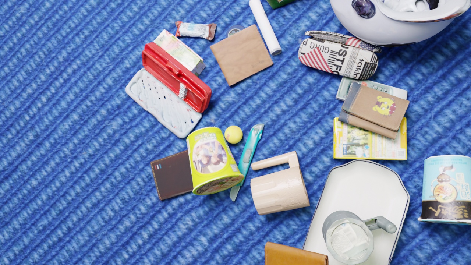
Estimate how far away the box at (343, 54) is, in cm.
71.8
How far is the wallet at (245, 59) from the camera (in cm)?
76.6
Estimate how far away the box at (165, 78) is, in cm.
79.0
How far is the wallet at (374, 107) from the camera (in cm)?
67.3
